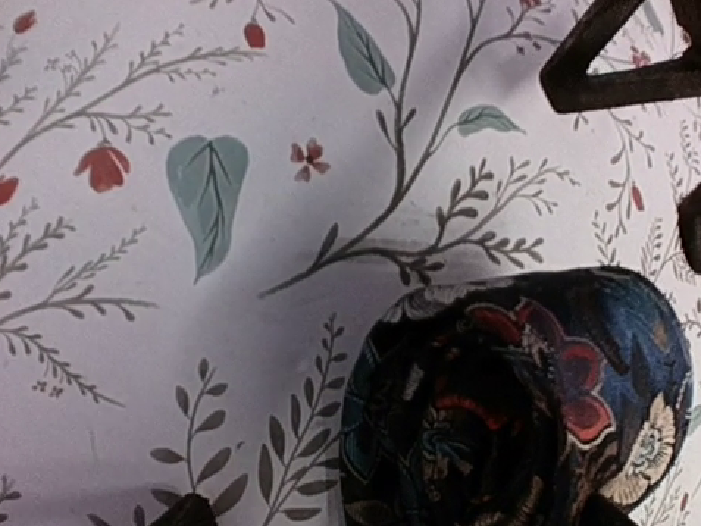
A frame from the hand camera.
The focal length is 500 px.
(1) Of the two, the point at <16, 281> and the point at <507, 43>, which one is farther back?
Solution: The point at <507, 43>
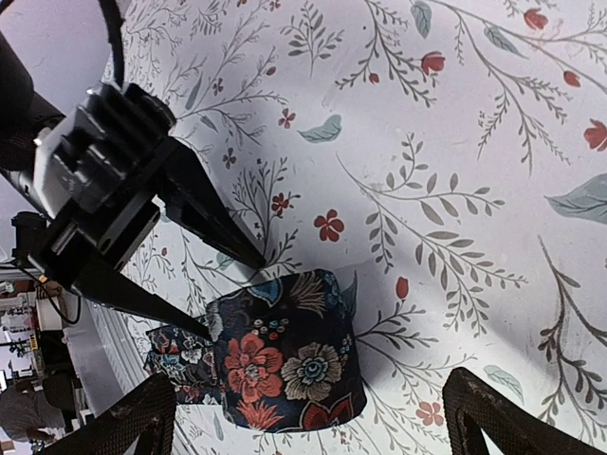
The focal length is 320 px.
(2) Of the two, the point at <287, 412> and the point at <156, 249>, which one is farther back?
Solution: The point at <156, 249>
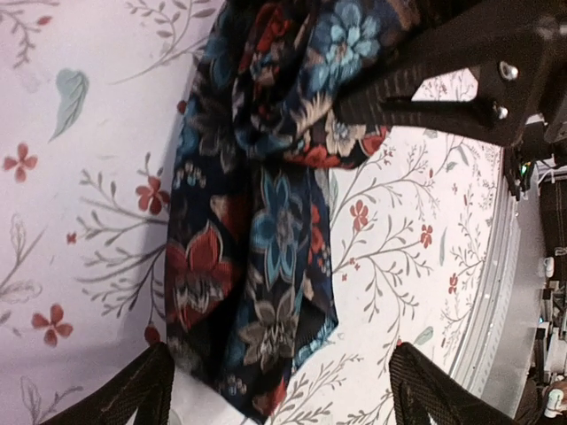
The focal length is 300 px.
(3) Of the two, the point at <363, 326> and the point at <85, 46>, which one is farther back?
Solution: The point at <363, 326>
